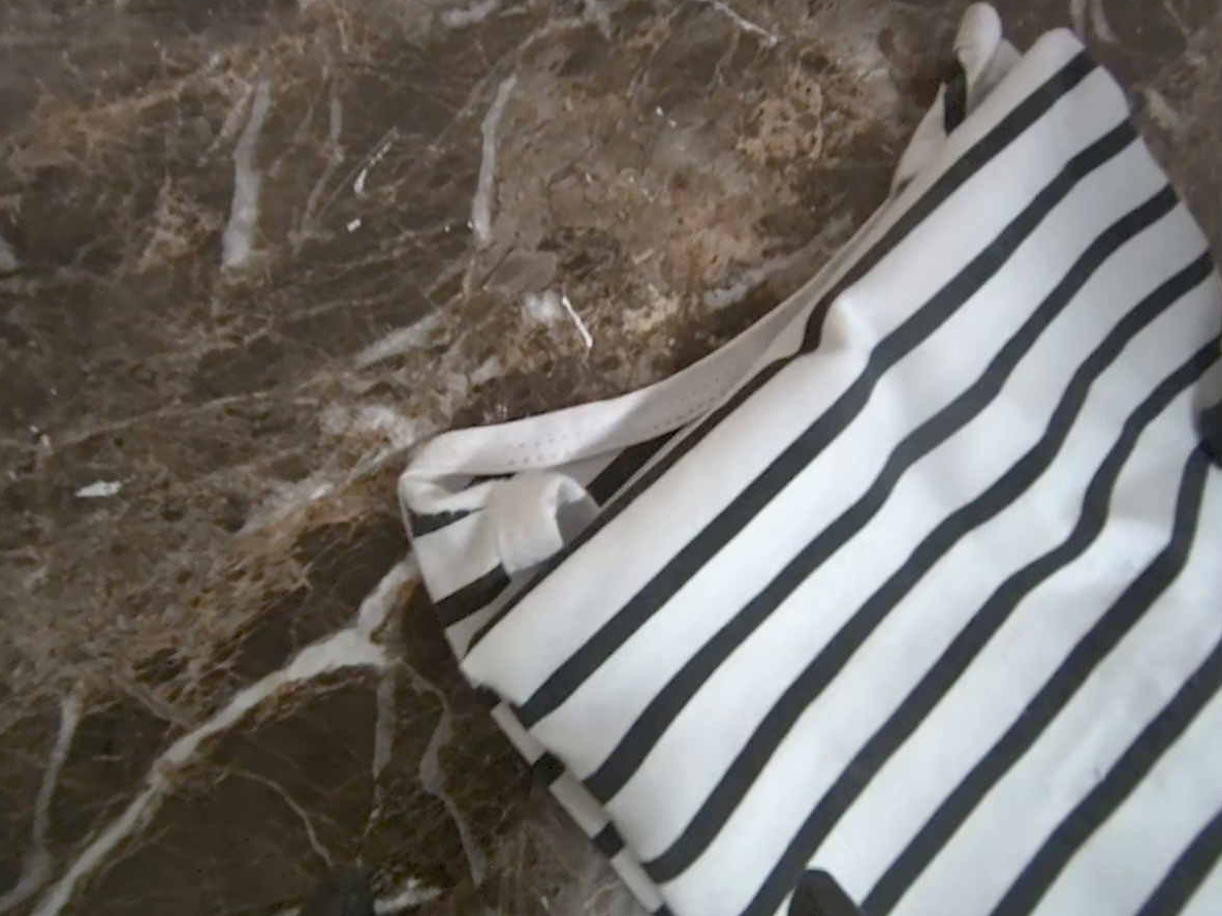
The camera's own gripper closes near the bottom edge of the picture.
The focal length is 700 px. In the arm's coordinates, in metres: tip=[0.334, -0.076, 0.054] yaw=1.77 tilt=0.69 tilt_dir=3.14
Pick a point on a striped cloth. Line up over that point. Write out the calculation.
Striped cloth: pixel (873, 606)
Going straight down, the gripper lands at: (541, 829)
Error right in the picture ~ 0.065 m
Error up in the picture ~ 0.041 m
Picture right, in the arm's axes = (cos(yaw), sin(yaw)) = (cos(1.77), sin(1.77)) = (-0.198, 0.980)
Picture up, in the arm's axes = (-sin(yaw), cos(yaw)) = (-0.980, -0.198)
Move = error right * picture right + error up * picture up = 0.065 * (-0.198, 0.980) + 0.041 * (-0.980, -0.198) = (-0.053, 0.056) m
Target = tip + move = (0.334, -0.076) + (-0.053, 0.056) = (0.281, -0.020) m
Length of the move = sqrt((-0.053)**2 + 0.056**2) = 0.077 m
Lined up already (within 0.02 m)? 0.077 >= 0.02, so no
